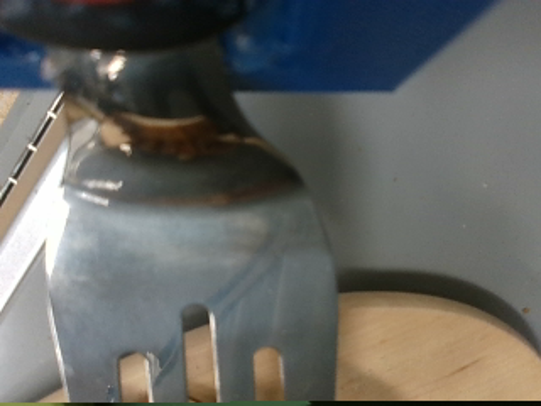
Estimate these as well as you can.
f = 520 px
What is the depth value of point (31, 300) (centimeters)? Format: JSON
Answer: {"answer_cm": 13.8}
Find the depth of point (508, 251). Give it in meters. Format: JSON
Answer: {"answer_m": 0.146}
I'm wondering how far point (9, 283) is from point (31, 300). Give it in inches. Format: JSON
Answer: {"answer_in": 0.3}
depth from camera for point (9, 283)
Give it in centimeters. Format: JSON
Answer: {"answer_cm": 13.6}
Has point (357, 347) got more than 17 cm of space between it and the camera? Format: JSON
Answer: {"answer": false}
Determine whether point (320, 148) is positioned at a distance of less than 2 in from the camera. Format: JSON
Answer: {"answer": false}
